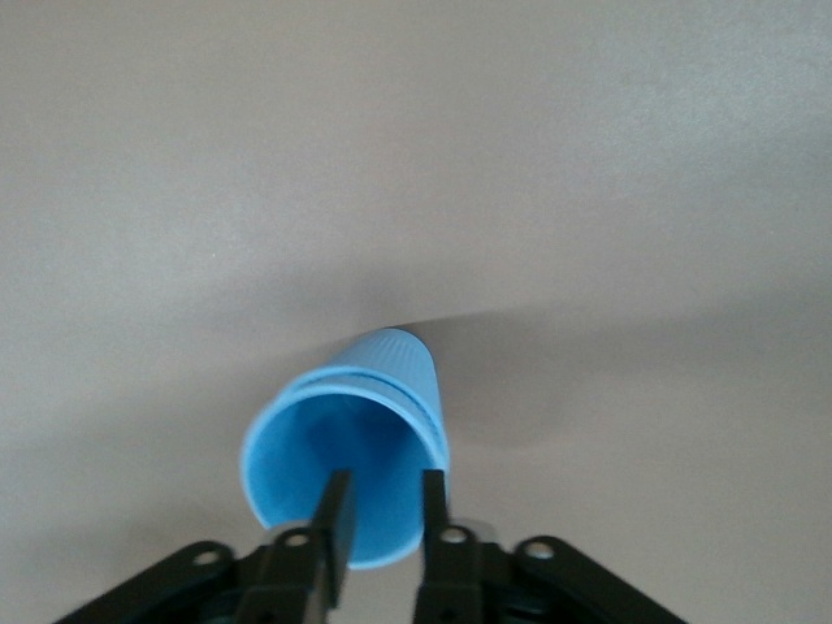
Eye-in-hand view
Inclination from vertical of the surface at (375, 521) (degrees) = 6
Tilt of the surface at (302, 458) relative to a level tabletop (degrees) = 84
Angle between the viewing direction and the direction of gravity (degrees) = 16
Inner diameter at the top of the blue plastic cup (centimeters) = 6
